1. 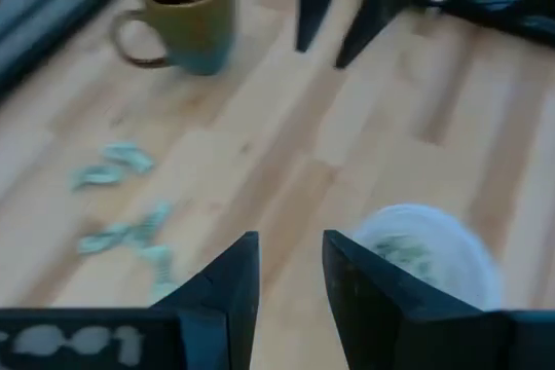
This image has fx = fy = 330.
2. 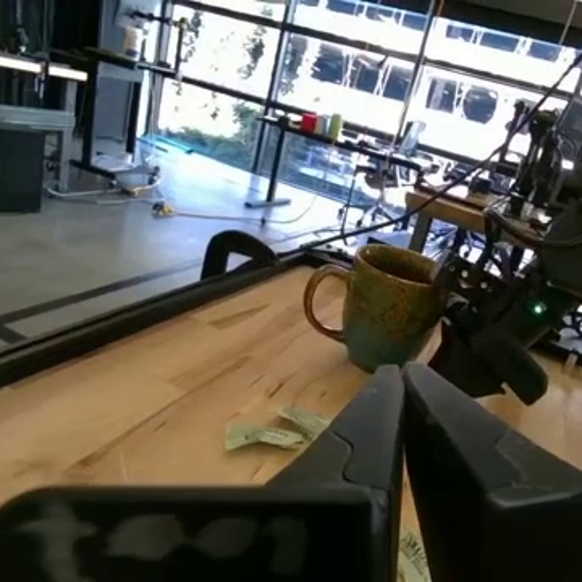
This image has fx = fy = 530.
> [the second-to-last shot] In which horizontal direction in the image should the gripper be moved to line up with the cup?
left
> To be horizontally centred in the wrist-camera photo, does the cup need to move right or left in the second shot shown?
left
